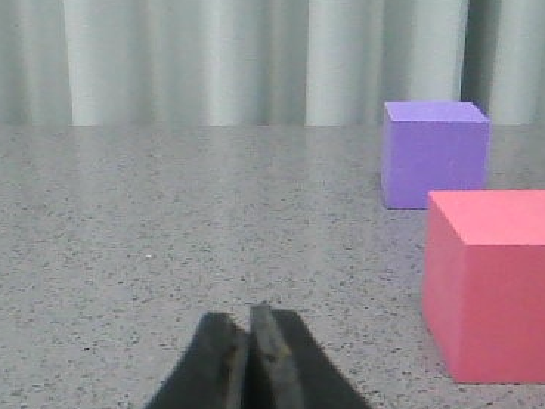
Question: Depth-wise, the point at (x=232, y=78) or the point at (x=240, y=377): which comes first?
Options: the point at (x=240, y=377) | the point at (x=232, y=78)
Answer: the point at (x=240, y=377)

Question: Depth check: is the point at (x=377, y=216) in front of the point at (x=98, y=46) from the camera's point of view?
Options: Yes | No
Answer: Yes

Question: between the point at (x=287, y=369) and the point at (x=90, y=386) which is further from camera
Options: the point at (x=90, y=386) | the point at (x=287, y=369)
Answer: the point at (x=90, y=386)

